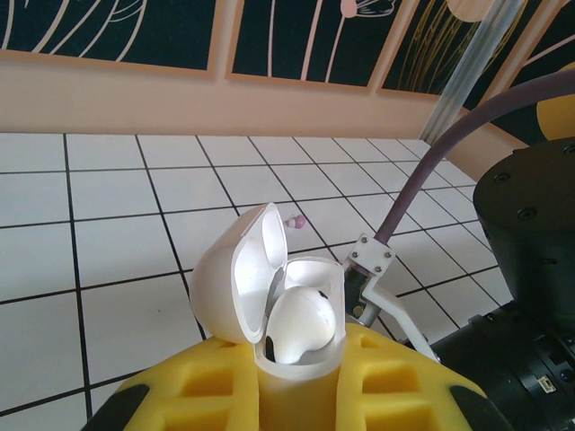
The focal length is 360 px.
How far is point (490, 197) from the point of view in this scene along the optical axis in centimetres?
15.1

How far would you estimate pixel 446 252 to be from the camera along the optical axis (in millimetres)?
556

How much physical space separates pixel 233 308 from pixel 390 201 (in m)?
0.596

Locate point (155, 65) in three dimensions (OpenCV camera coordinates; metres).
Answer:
(-0.195, -0.229, 0.529)

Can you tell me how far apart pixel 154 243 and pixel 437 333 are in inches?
13.81

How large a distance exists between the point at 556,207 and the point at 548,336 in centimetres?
7.4

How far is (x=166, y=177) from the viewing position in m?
0.511

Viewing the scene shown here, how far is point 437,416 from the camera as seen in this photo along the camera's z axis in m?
0.055

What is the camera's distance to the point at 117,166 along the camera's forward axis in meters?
0.500

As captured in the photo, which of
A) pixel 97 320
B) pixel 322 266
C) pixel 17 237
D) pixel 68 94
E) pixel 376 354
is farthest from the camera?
pixel 68 94

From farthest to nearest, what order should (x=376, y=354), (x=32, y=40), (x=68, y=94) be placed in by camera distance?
(x=68, y=94) > (x=32, y=40) > (x=376, y=354)

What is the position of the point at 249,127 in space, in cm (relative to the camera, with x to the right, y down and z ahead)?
(-6.9, -17.1, 67.7)

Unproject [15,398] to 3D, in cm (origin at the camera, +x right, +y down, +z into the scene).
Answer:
(-20.0, 13.4, 26.1)

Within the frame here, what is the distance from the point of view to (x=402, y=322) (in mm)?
182

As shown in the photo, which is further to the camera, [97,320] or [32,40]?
[32,40]

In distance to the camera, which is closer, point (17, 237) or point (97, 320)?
point (97, 320)

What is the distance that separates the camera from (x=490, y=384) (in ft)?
0.544

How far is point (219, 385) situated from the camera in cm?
6.9

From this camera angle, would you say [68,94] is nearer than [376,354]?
No

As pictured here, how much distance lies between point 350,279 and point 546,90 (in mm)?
116

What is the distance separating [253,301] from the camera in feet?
0.272

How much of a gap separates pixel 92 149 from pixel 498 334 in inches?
21.15

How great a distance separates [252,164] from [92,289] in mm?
329
